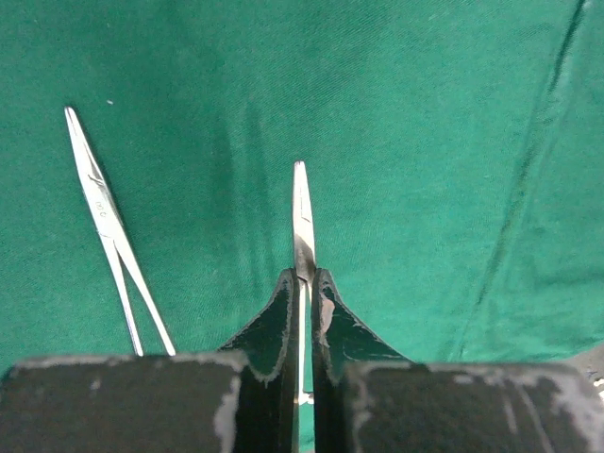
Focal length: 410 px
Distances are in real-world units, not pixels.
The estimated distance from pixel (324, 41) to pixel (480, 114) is 7.9 cm.
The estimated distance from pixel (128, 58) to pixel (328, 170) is 7.9 cm.
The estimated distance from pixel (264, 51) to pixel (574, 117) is 15.2 cm.
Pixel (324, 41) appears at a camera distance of 13.3 cm.
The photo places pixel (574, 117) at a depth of 18.8 cm.
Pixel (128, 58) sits 11.9 cm from the camera.
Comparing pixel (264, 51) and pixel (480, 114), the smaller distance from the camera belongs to pixel (264, 51).
